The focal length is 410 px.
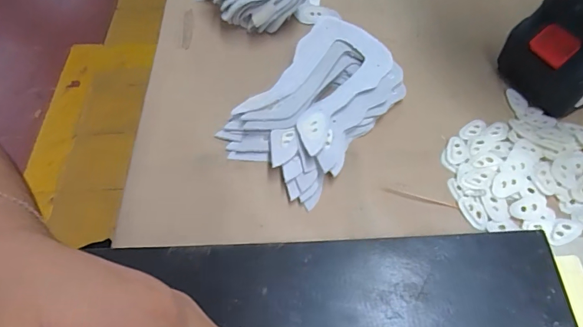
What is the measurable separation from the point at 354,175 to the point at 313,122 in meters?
0.052

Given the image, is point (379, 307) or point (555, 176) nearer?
point (379, 307)

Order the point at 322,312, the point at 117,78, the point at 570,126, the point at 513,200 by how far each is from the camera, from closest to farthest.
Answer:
the point at 322,312
the point at 513,200
the point at 570,126
the point at 117,78

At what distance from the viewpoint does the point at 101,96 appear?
1383 mm

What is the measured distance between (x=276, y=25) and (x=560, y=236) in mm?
287

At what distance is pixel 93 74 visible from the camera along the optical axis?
1.407 m

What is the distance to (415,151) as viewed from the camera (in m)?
0.322

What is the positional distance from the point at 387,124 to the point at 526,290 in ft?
0.506

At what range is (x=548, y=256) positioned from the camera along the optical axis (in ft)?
0.817

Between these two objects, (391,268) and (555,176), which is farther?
(555,176)

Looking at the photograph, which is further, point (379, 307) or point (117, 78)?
point (117, 78)

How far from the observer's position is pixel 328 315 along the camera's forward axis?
238mm

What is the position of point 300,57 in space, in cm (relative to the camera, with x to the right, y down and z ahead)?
(0.8, -8.8, 33.8)

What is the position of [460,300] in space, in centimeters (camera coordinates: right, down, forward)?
(10.0, 8.1, 24.0)

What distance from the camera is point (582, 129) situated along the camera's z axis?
0.320 m

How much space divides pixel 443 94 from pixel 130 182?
26.9 centimetres

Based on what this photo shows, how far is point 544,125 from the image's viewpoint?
1.058 ft

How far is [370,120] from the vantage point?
0.325 metres

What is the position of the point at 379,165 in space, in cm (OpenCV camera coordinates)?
(6.8, 0.2, 31.4)

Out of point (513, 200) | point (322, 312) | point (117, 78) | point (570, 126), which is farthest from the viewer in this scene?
point (117, 78)

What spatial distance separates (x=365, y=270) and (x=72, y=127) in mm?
1382

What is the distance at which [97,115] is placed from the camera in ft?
4.480

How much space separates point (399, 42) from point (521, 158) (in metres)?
0.155
